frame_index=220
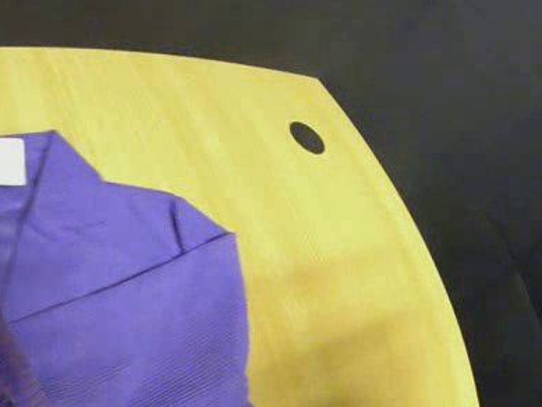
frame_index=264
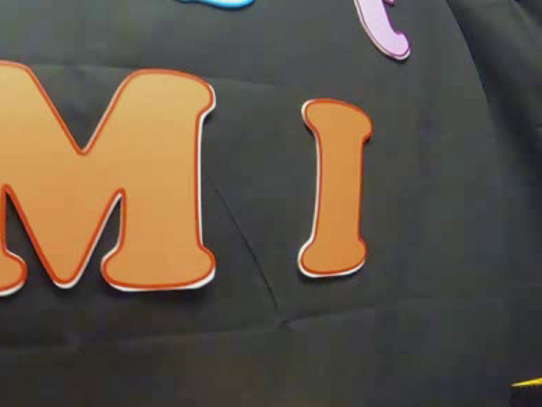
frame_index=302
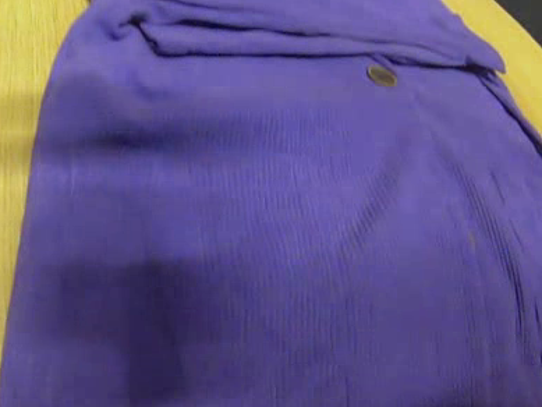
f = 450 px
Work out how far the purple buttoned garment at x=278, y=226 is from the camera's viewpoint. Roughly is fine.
197 millimetres

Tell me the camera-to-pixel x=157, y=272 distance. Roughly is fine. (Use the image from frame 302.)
168 millimetres

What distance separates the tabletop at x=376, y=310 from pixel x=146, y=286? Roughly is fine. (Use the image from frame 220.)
275 millimetres

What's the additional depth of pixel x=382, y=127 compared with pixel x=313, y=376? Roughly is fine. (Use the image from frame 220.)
481 millimetres

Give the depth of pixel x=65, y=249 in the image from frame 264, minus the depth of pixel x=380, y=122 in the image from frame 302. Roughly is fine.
230 millimetres

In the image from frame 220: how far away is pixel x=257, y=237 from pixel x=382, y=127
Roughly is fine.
532 millimetres

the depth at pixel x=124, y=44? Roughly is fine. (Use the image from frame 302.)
244 millimetres

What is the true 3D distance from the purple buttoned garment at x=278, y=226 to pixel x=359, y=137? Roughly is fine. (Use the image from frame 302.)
89 millimetres

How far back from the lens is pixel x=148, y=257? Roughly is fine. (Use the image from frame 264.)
555 millimetres

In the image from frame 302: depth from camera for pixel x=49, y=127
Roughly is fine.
191 millimetres

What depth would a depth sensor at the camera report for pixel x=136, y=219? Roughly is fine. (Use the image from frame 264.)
549 millimetres

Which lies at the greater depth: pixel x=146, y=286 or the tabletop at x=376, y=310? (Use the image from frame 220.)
the tabletop at x=376, y=310

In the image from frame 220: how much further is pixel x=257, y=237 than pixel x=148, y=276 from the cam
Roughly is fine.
111 millimetres

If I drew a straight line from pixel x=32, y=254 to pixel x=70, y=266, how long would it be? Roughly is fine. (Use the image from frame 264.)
51 millimetres

